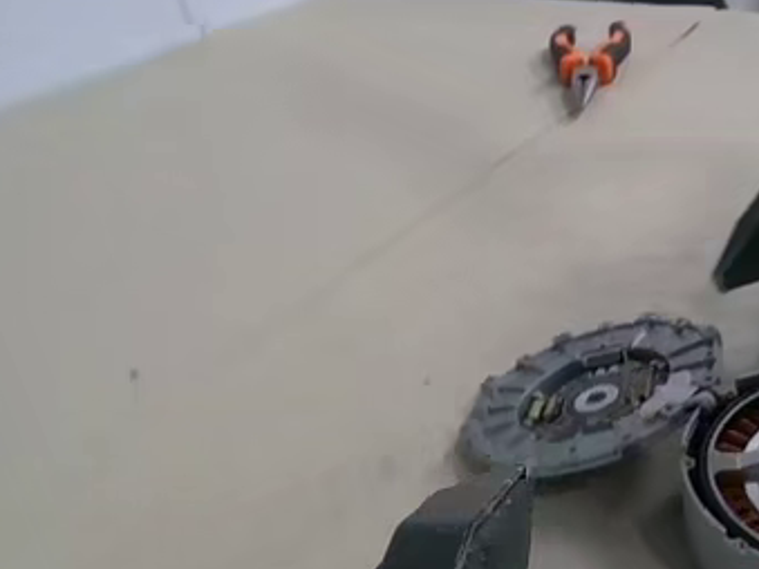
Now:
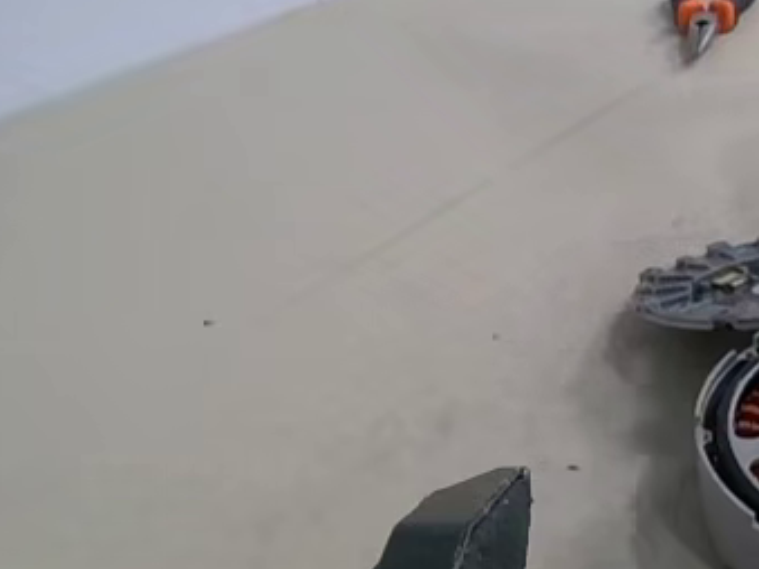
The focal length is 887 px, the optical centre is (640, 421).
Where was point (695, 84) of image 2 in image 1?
[580, 137]
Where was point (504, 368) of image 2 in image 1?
[437, 418]
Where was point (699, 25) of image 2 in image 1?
[581, 79]
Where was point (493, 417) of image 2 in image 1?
[433, 465]
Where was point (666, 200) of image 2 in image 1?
[568, 253]
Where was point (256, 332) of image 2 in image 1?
[185, 389]
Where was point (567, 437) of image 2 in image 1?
hidden
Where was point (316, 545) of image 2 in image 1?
out of view
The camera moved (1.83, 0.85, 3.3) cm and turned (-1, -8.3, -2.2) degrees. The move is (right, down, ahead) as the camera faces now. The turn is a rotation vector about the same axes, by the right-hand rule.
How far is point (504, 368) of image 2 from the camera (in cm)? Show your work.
Match in image 1: (437, 418)
Lens distortion: small
With the camera's turn undone = (437, 418) rotated by (1, 8.3, 2.2) degrees = (569, 398)
Parallax in x = 569 - 504 = 65 px
Pixels from centre = 569 - 640 = -71 px
Depth = (focal length * move right - pixels from centre * move ahead) / parallax = (887 * 1.83 - (-71) * 3.3) / 65 = (1623.21 - (-234.3)) / 65 = 1857.51 / 65 = 28.6 cm
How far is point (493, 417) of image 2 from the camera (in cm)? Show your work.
Match in image 1: (433, 465)
Lens distortion: small
With the camera's turn undone = (433, 465) rotated by (1, 8.3, 2.2) degrees = (564, 443)
Parallax in x = 564 - 493 = 71 px
Pixels from centre = 564 - 640 = -76 px
Depth = (focal length * move right - pixels from centre * move ahead) / parallax = (887 * 1.83 - (-76) * 3.3) / 71 = (1623.21 - (-250.8)) / 71 = 1874.01 / 71 = 26.4 cm
